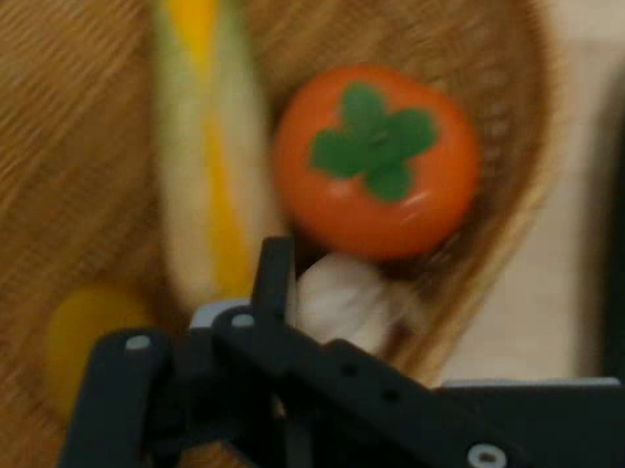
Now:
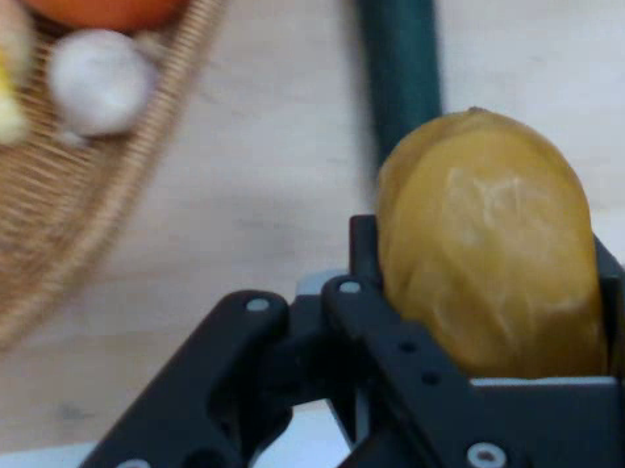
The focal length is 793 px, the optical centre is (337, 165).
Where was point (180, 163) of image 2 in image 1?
hidden
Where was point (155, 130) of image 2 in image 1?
hidden
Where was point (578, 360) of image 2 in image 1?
out of view
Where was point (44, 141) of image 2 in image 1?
hidden
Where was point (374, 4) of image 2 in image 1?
[624, 300]
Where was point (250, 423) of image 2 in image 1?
on the gripper
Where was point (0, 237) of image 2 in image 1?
hidden
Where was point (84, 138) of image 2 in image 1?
hidden
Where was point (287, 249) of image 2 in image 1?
out of view
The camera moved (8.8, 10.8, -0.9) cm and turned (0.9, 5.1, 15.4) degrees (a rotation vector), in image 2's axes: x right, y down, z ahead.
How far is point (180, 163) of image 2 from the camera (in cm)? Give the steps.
Same point in image 1: hidden, so can't triangulate
Depth by eye ~ 37.3 cm
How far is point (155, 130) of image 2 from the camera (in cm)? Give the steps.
Same point in image 1: hidden, so can't triangulate
Depth by eye ~ 31.0 cm
